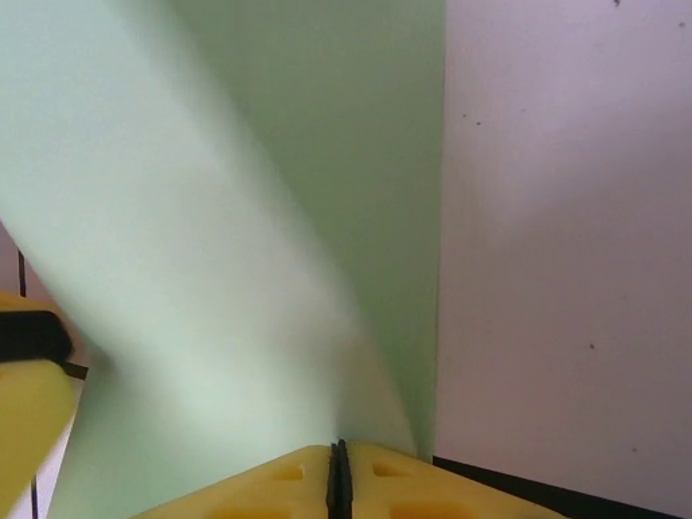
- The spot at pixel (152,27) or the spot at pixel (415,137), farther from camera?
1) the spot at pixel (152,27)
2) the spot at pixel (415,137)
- 1
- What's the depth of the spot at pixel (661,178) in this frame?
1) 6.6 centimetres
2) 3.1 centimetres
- 1
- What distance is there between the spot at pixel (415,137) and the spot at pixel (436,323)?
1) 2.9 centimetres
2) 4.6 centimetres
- 1
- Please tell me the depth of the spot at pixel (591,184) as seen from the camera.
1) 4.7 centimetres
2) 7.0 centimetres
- 2
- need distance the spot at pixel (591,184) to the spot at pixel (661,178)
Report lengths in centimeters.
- 0.8 centimetres
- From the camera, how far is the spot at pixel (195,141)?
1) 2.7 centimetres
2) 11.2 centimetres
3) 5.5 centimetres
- 2
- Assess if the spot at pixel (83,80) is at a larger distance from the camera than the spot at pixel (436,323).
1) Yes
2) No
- 1
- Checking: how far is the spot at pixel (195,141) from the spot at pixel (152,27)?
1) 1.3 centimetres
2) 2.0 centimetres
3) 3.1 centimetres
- 3
